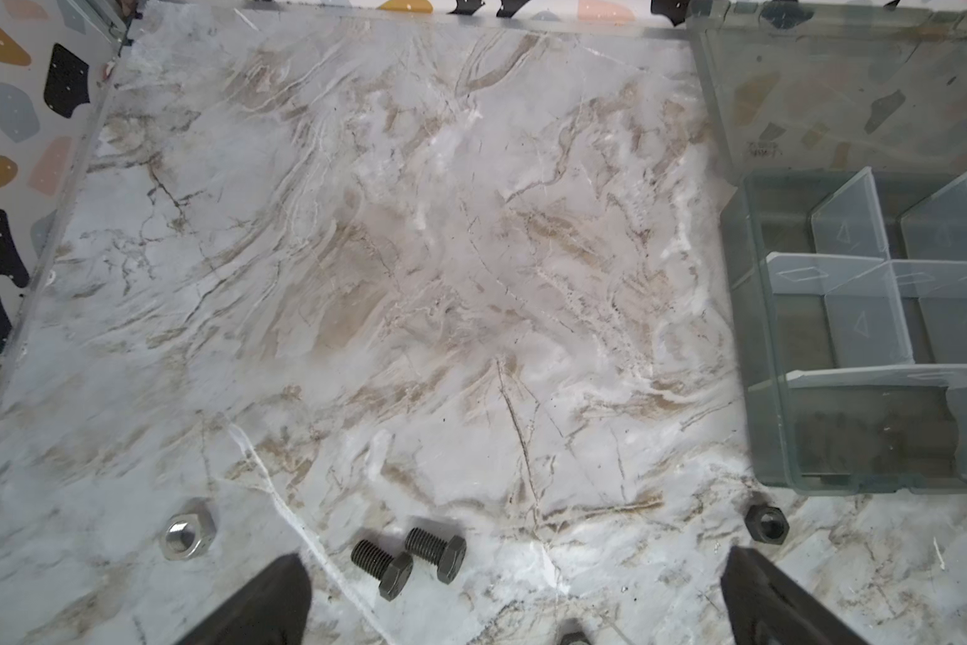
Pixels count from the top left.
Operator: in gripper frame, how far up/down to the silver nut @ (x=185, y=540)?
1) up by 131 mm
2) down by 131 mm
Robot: 2
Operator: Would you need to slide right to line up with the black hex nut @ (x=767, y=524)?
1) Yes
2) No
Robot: 1
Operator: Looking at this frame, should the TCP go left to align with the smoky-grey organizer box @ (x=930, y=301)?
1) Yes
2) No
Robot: 2
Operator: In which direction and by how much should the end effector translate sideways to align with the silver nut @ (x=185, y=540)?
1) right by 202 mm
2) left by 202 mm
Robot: 2
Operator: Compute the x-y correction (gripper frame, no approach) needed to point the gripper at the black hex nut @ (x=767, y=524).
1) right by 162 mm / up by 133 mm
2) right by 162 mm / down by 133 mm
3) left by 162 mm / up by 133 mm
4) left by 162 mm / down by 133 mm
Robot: 2
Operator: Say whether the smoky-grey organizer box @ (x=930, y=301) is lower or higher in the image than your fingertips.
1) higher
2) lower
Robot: 1
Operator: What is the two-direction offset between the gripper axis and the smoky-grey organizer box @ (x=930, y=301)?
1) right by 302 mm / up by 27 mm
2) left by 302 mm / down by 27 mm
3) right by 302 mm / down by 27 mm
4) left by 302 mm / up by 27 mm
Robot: 3
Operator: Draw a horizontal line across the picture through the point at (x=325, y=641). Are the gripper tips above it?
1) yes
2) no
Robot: 1
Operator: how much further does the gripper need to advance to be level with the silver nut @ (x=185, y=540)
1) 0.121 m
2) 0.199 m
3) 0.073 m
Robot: 1
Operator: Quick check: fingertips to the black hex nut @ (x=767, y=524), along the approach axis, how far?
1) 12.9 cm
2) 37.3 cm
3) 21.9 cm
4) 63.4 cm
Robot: 1
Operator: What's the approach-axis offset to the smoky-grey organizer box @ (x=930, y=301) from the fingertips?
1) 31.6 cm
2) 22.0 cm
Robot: 2
